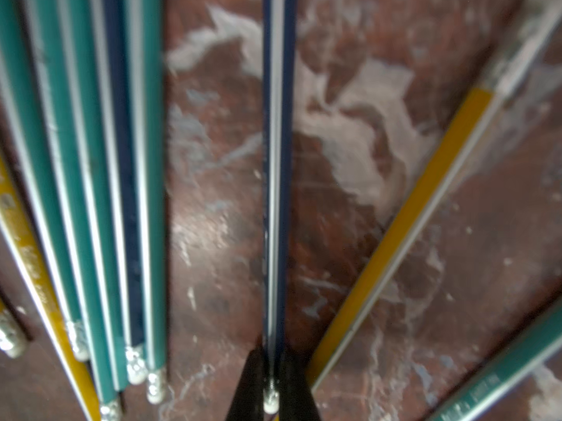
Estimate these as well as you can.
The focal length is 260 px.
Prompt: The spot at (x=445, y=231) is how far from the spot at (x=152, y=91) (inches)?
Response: Straight line: 3.3in.

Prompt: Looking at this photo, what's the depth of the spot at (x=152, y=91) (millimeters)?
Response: Around 63mm.

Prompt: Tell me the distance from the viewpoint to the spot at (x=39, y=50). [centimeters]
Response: 6.1cm from the camera.

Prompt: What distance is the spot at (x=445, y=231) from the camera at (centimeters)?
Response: I'd say 7.3cm.

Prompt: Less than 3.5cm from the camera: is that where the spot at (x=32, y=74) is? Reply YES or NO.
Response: NO

